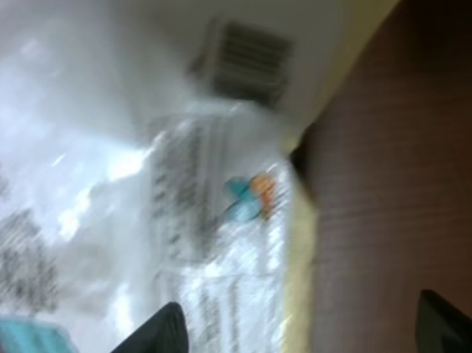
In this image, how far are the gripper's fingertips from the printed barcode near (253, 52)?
0.083 meters

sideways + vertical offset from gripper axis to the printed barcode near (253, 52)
left: 0.012 meters, up: 0.057 meters

